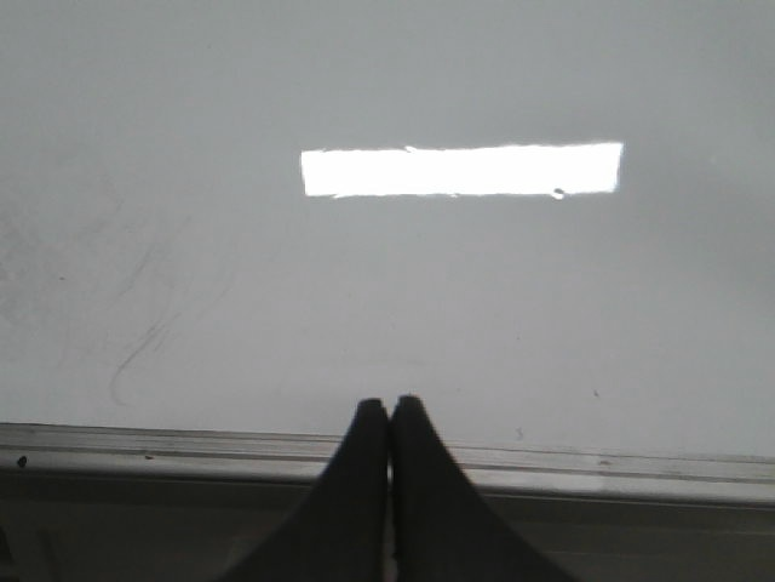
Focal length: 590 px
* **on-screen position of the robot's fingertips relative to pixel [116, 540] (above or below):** above
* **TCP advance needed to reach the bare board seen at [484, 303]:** 15.5 centimeters
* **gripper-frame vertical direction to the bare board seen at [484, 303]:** down
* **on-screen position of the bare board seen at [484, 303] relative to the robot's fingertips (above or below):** above
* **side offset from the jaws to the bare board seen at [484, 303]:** 4.5 centimeters to the right
